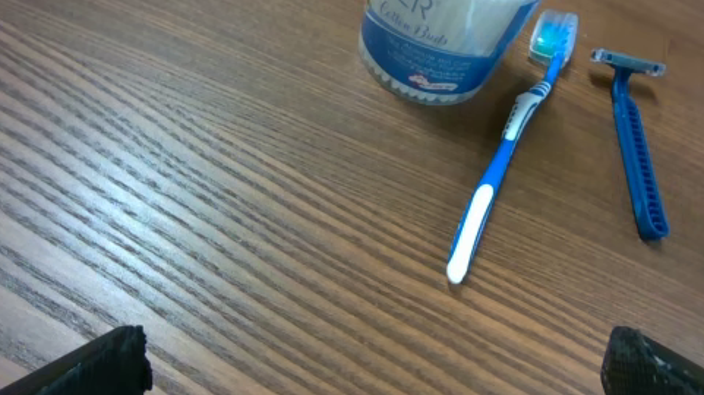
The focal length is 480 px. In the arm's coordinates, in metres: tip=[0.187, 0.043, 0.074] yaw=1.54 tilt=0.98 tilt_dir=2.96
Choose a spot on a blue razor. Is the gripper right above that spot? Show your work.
Blue razor: pixel (627, 65)
Spot straight below the gripper: (321, 391)
Error right in the picture ≈ 0.164 m
Error up in the picture ≈ 0.175 m
Picture right, in the arm's axes = (cos(yaw), sin(yaw)) = (cos(1.54), sin(1.54)) = (0.031, 1.000)
Picture up, in the arm's axes = (-sin(yaw), cos(yaw)) = (-1.000, 0.031)
Move = error right · picture right + error up · picture up = 0.164 · (0.031, 1.000) + 0.175 · (-1.000, 0.031) = (-0.170, 0.169) m
Target = tip + move = (0.187, 0.043) + (-0.170, 0.169) = (0.017, 0.212) m
Length of the move = √((-0.170)² + 0.169²) = 0.240 m
Lined up (within 0.02 m)? 0.240 ≥ 0.02, so no
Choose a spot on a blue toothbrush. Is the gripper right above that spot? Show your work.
Blue toothbrush: pixel (555, 29)
Spot straight below the gripper: (321, 391)
Error right in the picture ≈ 0.124 m
Error up in the picture ≈ 0.198 m
Picture right, in the arm's axes = (cos(yaw), sin(yaw)) = (cos(1.54), sin(1.54)) = (0.031, 1.000)
Picture up, in the arm's axes = (-sin(yaw), cos(yaw)) = (-1.000, 0.031)
Move = error right · picture right + error up · picture up = 0.124 · (0.031, 1.000) + 0.198 · (-1.000, 0.031) = (-0.194, 0.130) m
Target = tip + move = (0.187, 0.043) + (-0.194, 0.130) = (-0.007, 0.173) m
Length of the move = √((-0.194)² + 0.130²) = 0.234 m
Lined up (within 0.02 m)? 0.234 ≥ 0.02, so no
